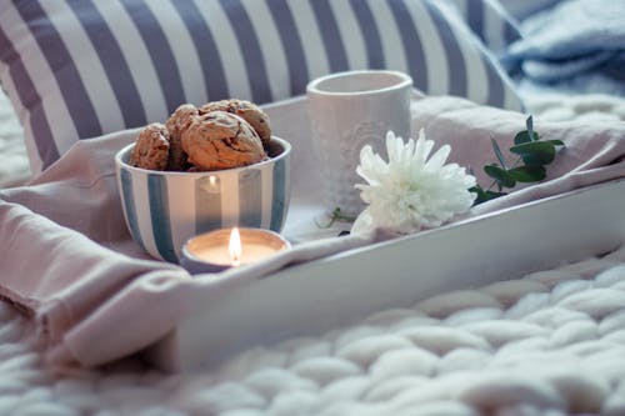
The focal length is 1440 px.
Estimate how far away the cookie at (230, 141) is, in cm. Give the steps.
Endpoints: (181, 143), (263, 143)
Physical span ≈ 5.5 cm
Apparent span = 263 − 181 = 82 px
Depth = focal length × physical span ÷ apparent span = 1440 × 5.5 ÷ 82 = 96.6 cm
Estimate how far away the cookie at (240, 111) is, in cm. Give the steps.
Endpoints: (200, 107), (269, 141)
Physical span ≈ 5.5 cm
Apparent span = √((269 − 200)² + (141 − 107)²) = 77 px
Depth = focal length × physical span ÷ apparent span = 1440 × 5.5 ÷ 77 = 102.9 cm
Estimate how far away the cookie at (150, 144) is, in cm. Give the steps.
Endpoints: (156, 122), (156, 170)
Physical span ≈ 3.3 cm
Apparent span = 170 − 122 = 48 px
Depth = focal length × physical span ÷ apparent span = 1440 × 3.3 ÷ 48 = 99.0 cm
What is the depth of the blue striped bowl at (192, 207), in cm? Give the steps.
Endpoints: (120, 199), (289, 199)
Physical span ≈ 11.6 cm
Apparent span = 289 − 120 = 169 px
Depth = focal length × physical span ÷ apparent span = 1440 × 11.6 ÷ 169 = 98.8 cm
